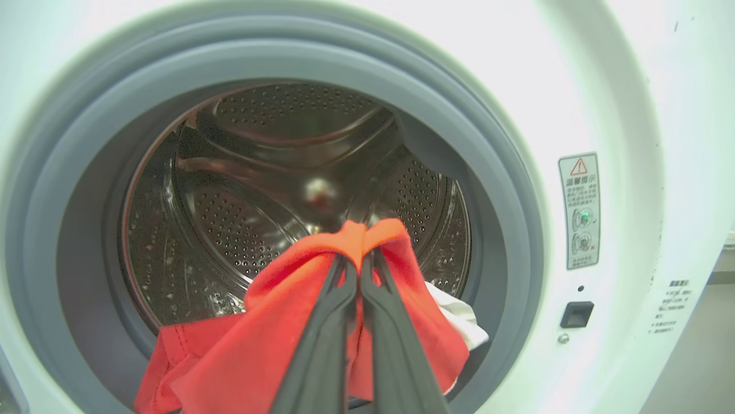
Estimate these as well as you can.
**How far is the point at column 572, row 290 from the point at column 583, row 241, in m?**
~0.042 m

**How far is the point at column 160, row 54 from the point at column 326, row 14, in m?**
~0.078 m

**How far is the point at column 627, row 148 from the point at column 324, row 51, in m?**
~0.173 m

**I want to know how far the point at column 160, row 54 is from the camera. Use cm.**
~12.3 cm

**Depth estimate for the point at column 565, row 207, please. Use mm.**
~181 mm

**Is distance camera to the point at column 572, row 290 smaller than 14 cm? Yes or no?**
no

